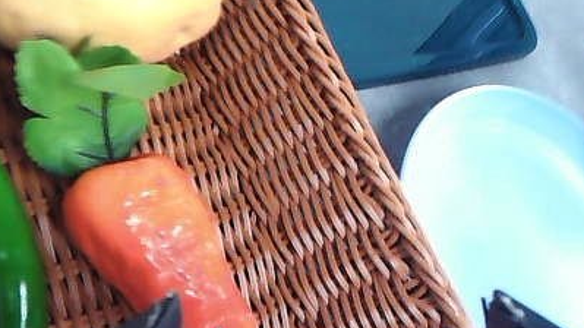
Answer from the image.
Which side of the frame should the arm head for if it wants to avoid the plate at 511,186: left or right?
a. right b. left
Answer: b
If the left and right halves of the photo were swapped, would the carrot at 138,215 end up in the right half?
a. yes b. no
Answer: a
